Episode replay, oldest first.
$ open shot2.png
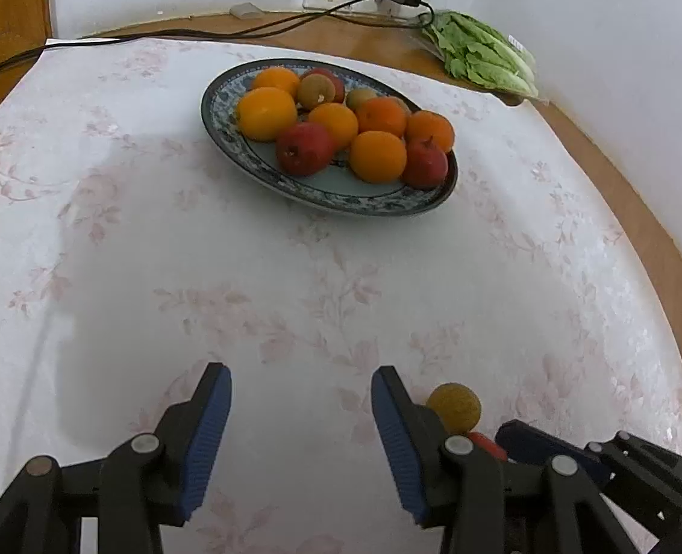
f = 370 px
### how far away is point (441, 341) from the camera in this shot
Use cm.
about 17.9 cm

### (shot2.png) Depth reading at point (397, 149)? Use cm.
about 20.3 cm

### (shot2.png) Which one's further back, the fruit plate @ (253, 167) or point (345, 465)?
the fruit plate @ (253, 167)

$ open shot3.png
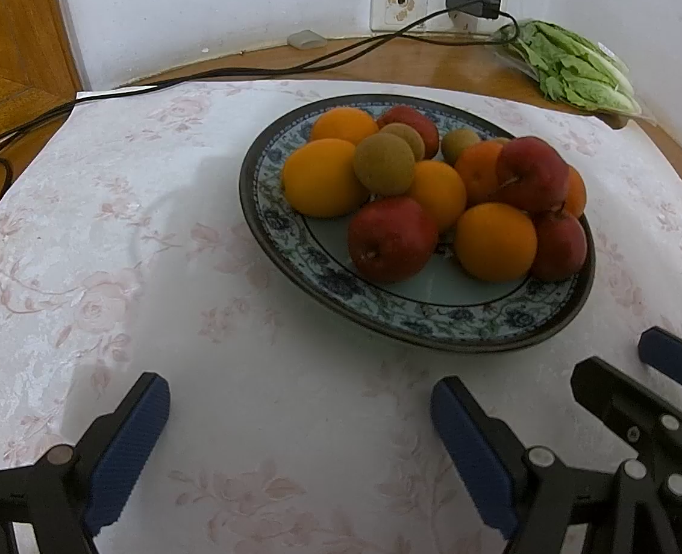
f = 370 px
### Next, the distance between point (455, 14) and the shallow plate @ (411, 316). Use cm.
about 48.7 cm

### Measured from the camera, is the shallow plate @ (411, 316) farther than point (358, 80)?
no

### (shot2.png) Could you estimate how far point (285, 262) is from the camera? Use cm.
about 17.4 cm

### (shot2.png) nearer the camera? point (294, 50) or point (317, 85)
point (317, 85)

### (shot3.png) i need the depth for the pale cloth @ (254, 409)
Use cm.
about 11.1 cm

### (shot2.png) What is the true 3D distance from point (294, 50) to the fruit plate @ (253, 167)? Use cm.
about 22.4 cm

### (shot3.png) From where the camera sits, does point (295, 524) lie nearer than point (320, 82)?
yes

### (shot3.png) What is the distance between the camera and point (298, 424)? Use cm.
about 11.0 cm

